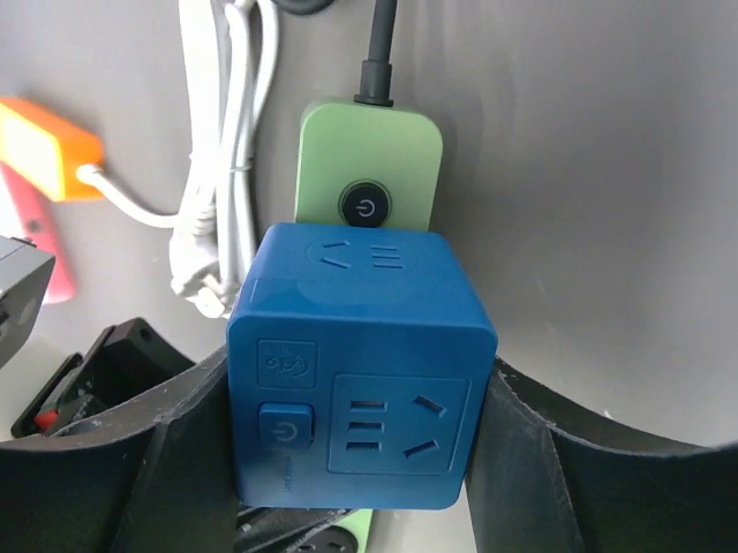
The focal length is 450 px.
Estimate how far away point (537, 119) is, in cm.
14.7
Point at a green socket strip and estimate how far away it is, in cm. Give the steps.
Position in the image: (364, 154)
Opposite edges: (298, 159), (439, 169)
Size in pixels = sqrt((439 - 298)^2 + (169 - 159)^2) = 141 px
Actual size: about 4.5 cm
Distance from the camera = focal length * actual size / size in pixels = 450 * 4.5 / 141 = 14.4 cm
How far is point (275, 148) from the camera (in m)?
0.225
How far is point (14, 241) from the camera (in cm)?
15.5
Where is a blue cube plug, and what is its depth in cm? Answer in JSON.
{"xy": [362, 339], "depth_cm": 9.4}
